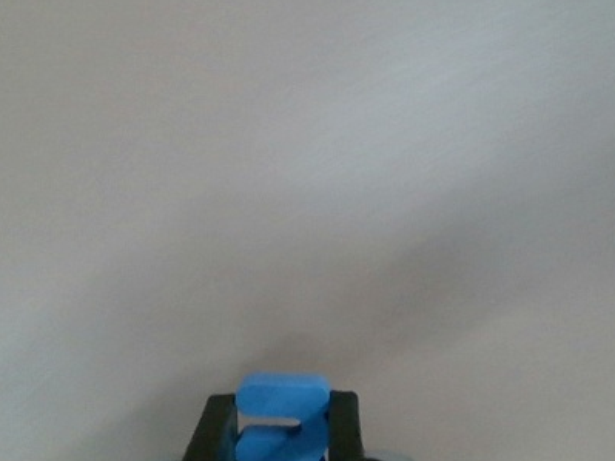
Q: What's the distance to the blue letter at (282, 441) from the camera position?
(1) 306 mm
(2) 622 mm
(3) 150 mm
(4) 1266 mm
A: (3)
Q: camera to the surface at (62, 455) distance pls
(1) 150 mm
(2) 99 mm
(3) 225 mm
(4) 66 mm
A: (3)
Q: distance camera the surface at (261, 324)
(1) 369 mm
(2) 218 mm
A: (2)
